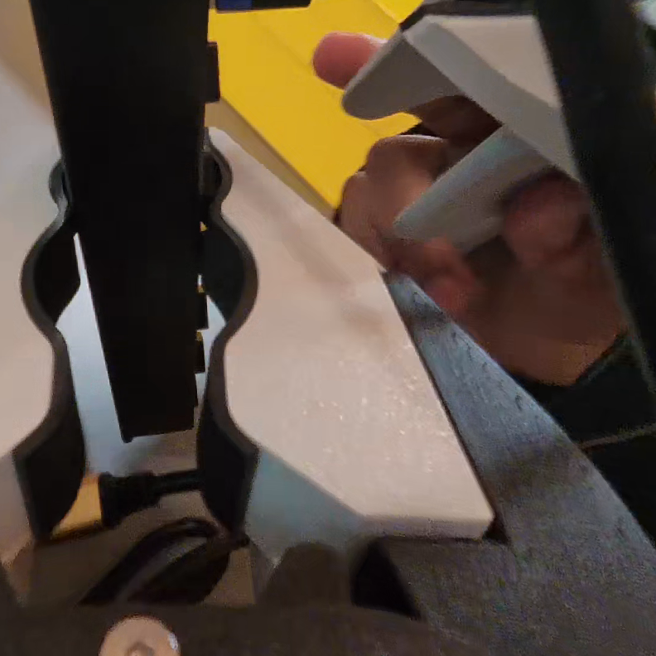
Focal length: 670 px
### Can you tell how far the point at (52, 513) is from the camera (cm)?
7.4cm

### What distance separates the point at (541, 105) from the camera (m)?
0.125m

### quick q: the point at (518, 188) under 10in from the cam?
Yes

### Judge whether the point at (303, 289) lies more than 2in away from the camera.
Yes

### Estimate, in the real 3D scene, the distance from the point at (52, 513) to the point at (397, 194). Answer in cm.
16.1cm

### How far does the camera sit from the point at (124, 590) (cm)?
17.8cm

